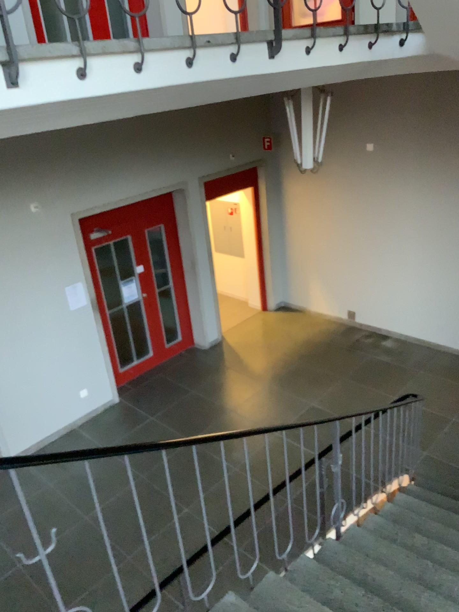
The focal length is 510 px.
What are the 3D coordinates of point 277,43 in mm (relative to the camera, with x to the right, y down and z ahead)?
(261, -1368, 2736)

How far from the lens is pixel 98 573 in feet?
13.4

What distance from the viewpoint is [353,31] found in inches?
123

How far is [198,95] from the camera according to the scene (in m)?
2.69

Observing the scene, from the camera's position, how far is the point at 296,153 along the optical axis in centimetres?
493

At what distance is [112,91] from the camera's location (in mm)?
2191

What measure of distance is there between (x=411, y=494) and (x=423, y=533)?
67 cm

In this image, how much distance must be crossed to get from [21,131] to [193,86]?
2.78ft

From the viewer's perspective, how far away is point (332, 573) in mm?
2811

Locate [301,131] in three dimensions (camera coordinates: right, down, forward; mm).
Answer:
(680, -1567, 4785)

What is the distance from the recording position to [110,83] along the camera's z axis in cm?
218

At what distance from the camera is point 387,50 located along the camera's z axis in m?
3.24

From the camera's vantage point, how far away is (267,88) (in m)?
3.04

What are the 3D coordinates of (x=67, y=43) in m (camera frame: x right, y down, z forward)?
(-0.62, -0.99, 1.98)
